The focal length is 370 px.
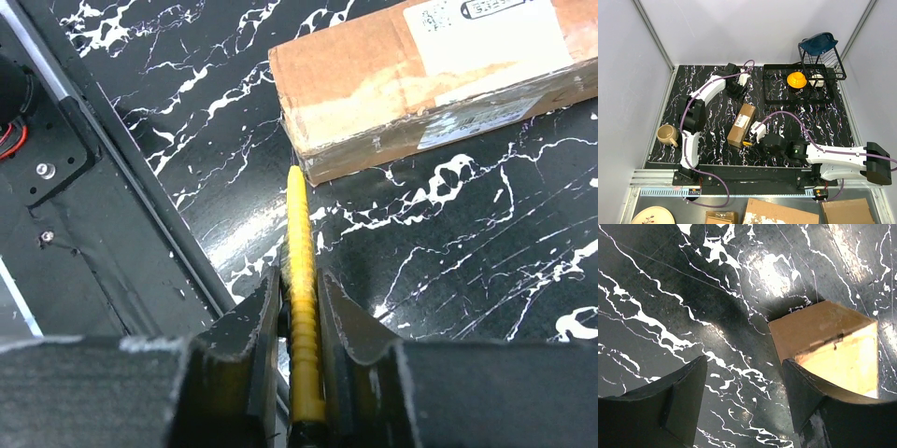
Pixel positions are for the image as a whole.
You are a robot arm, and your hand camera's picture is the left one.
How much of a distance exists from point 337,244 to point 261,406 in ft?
0.68

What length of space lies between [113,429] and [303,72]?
0.699 ft

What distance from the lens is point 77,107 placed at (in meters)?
0.32

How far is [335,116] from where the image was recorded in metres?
0.21

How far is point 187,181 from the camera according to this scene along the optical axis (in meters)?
0.29

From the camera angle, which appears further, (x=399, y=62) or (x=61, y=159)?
(x=61, y=159)

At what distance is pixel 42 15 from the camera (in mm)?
340

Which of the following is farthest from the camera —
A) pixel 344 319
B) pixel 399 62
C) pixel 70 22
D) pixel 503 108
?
pixel 70 22

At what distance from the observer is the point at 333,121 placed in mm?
205

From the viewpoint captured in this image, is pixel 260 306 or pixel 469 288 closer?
pixel 260 306

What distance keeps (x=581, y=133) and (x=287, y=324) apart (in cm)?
26.8

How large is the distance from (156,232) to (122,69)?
15.2 centimetres

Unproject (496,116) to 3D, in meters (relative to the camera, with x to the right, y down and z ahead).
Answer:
(0.128, -0.073, 0.240)

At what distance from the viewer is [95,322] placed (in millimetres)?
281

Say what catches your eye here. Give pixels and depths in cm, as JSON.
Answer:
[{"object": "yellow utility knife", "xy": [301, 234], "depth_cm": 13.9}, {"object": "black marbled table", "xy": [487, 243], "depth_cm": 25.6}, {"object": "white shipping label", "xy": [487, 38], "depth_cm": 20.2}, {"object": "express box", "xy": [420, 79], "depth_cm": 20.3}]

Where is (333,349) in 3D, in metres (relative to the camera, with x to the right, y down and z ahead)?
(0.006, 0.024, 0.071)

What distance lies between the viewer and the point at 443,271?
0.843ft

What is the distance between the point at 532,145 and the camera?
262 millimetres
